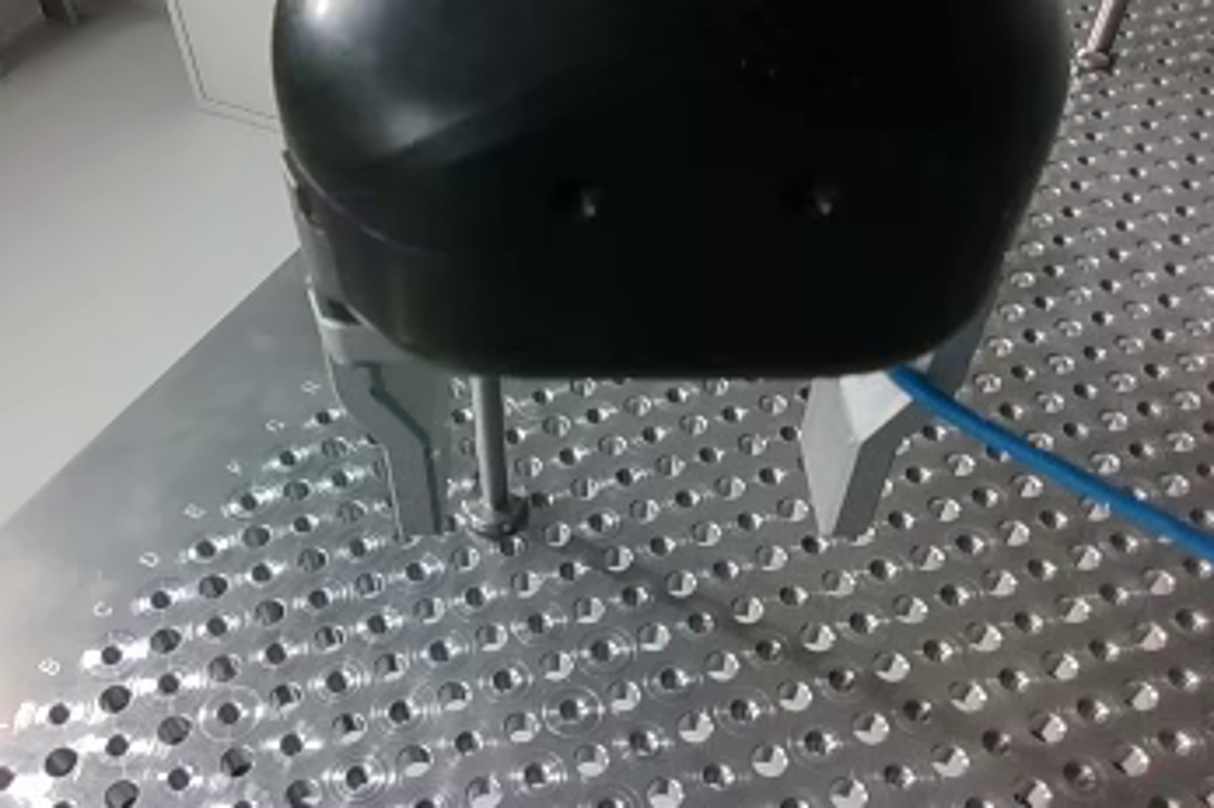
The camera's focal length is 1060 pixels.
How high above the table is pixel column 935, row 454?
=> 0.0 inches
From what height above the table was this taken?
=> 10.0 inches
